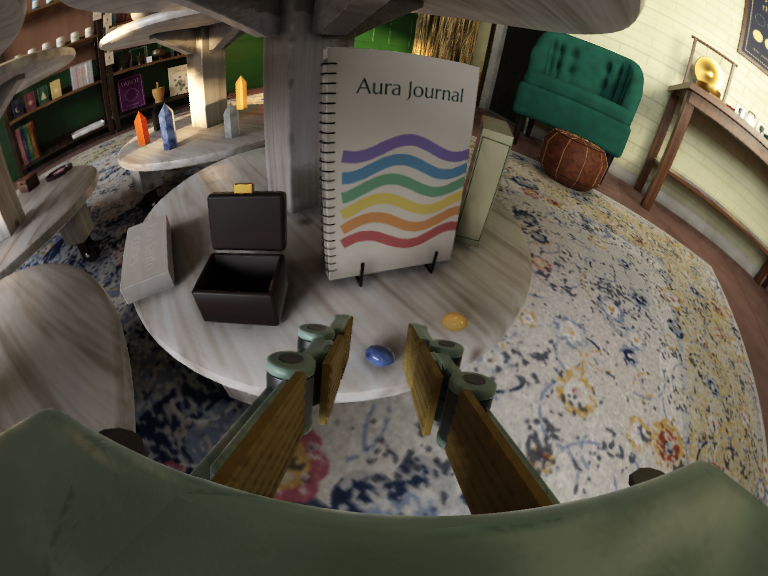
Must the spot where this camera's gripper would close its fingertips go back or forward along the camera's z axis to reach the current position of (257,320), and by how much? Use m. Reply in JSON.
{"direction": "forward", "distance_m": 0.055}

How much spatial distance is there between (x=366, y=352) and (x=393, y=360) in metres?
0.02

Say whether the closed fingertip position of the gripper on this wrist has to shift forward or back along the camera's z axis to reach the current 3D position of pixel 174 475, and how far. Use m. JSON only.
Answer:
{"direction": "back", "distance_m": 0.171}

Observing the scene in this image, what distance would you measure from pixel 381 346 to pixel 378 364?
0.050ft

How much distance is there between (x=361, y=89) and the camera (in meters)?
0.20

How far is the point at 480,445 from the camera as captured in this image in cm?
8.8

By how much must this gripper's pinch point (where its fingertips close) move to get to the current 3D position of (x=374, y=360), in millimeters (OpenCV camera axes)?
(-4, 14, 37)

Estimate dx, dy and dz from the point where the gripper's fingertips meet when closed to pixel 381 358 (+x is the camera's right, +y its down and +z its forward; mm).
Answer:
(2, 13, 37)

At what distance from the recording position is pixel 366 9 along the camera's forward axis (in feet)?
0.67

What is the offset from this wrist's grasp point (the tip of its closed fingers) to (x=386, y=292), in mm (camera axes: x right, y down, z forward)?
(6, -37, 109)

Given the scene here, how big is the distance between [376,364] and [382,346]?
0.02 m

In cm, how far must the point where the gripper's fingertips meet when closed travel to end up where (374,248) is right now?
12.8

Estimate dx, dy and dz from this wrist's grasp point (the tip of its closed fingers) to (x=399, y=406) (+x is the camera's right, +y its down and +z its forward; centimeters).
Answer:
(2.5, 11.9, 20.1)

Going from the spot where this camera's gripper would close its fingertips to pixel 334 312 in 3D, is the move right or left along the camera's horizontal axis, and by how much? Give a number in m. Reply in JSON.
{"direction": "left", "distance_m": 0.041}

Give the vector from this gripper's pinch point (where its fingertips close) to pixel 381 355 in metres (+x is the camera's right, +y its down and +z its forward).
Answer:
(0.002, 0.010, 0.037)

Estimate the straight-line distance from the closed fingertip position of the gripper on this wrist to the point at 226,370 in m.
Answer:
0.13

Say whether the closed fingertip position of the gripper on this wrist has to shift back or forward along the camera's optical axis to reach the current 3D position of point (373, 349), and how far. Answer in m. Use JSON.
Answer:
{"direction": "forward", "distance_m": 0.041}

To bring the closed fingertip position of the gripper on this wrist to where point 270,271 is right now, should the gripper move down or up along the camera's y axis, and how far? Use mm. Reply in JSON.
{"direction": "up", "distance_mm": 57}

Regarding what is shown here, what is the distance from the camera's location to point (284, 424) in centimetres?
8.9

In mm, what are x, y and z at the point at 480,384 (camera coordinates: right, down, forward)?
(40, 40, 119)
